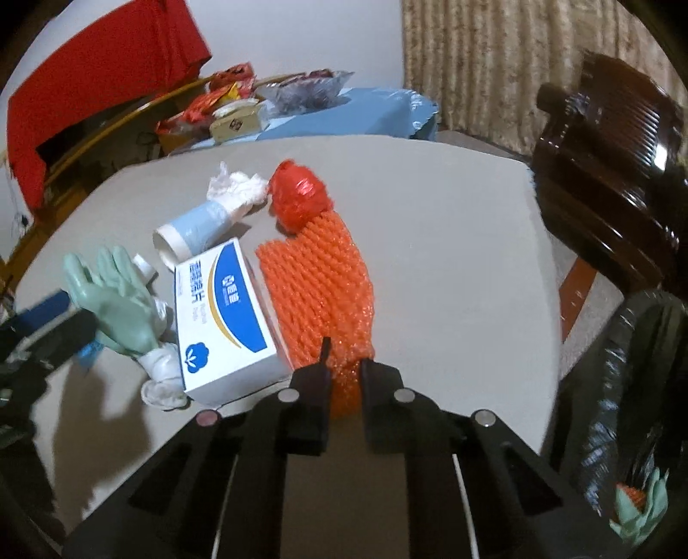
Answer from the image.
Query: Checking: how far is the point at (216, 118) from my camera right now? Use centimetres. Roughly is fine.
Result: The depth is 46 centimetres.
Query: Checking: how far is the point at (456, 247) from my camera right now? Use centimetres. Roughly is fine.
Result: The depth is 19 centimetres.
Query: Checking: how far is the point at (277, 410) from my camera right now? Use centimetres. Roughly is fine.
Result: The depth is 7 centimetres.
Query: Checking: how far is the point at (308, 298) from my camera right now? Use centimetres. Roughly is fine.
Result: The depth is 16 centimetres.
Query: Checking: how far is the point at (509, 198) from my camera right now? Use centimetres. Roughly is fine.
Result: The depth is 24 centimetres.
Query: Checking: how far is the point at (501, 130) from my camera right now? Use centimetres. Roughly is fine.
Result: The depth is 146 centimetres.
